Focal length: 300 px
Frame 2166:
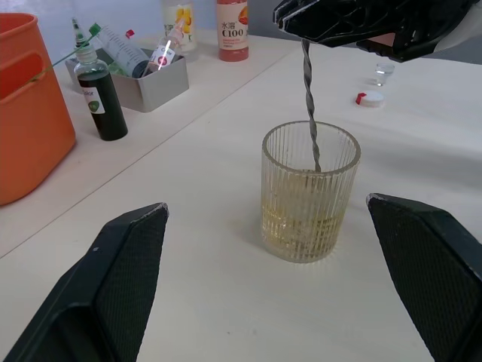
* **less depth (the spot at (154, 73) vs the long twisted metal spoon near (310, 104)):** the long twisted metal spoon near (310, 104)
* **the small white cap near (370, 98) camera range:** 43.7 cm
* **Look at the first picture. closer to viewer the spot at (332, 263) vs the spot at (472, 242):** the spot at (472, 242)
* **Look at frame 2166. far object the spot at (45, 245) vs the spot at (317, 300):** the spot at (45, 245)
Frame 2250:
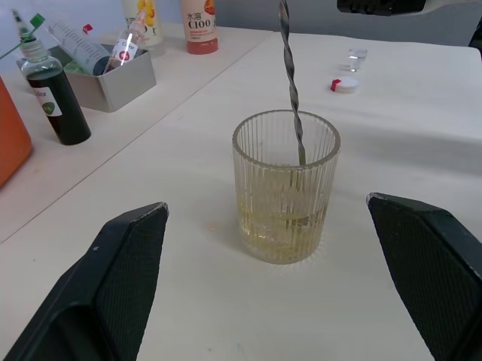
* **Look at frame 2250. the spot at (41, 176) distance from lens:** 32.4 cm
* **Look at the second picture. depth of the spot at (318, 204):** 19.7 cm
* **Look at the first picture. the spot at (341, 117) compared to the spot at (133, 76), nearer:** the spot at (341, 117)
